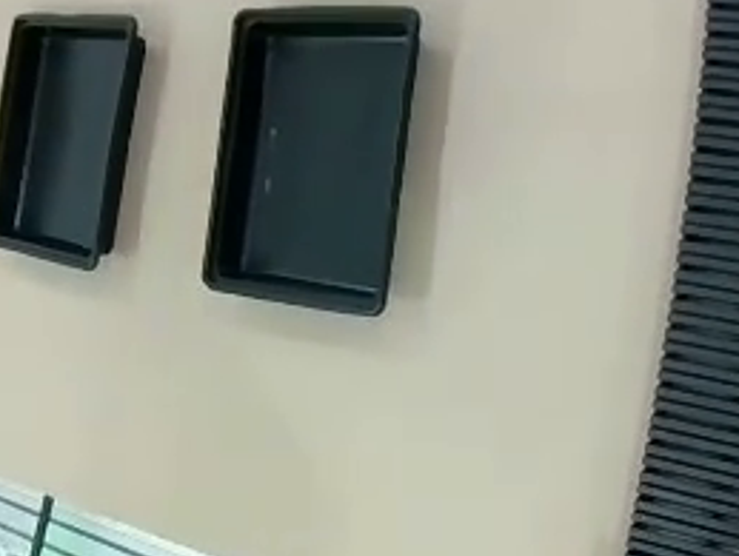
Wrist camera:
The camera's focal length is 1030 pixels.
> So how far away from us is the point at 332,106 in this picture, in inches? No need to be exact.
26 in
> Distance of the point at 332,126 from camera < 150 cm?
Yes
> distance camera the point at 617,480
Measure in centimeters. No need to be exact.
57 cm
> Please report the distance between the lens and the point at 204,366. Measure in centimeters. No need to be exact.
72 cm
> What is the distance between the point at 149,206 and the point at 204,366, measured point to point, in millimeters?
128 mm
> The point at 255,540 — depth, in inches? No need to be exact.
27 in
